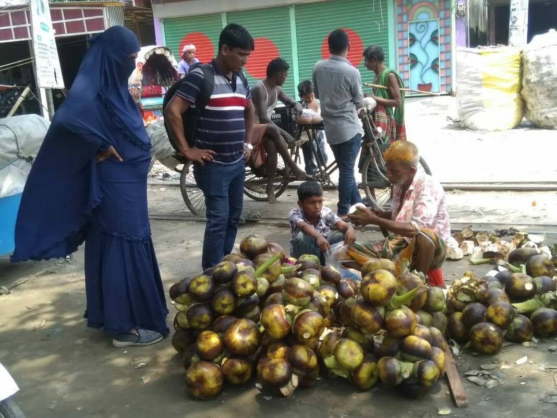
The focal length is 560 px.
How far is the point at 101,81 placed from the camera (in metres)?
3.54

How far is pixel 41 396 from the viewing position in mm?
3303

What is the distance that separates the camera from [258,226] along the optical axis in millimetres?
6598

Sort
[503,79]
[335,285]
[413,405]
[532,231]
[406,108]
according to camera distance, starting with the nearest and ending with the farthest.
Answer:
1. [413,405]
2. [335,285]
3. [532,231]
4. [503,79]
5. [406,108]

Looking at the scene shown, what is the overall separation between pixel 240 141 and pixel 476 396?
251 centimetres

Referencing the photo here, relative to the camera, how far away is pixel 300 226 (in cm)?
430

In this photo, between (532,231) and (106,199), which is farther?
(532,231)

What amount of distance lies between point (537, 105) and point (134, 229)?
9544 mm

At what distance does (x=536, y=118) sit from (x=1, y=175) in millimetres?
9701

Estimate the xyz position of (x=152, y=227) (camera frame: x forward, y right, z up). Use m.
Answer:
(6.91, -1.56, -0.23)

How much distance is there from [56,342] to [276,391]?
1859 mm

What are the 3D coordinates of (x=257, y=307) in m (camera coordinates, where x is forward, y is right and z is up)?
(3.27, -0.12, -0.57)

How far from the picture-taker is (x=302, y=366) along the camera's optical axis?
2.95 m

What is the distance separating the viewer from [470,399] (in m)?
2.94

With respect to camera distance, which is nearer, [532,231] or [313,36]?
[532,231]

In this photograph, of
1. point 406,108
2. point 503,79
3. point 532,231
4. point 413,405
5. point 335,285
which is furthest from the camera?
point 406,108

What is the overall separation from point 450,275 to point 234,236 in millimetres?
1871

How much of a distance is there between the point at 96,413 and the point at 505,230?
13.2 ft

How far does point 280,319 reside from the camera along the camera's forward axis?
9.87 ft

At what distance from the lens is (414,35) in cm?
1487

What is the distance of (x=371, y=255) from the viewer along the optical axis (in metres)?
4.11

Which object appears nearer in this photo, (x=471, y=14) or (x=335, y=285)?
(x=335, y=285)

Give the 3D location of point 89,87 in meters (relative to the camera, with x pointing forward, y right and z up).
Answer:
(3.49, -1.18, 0.76)
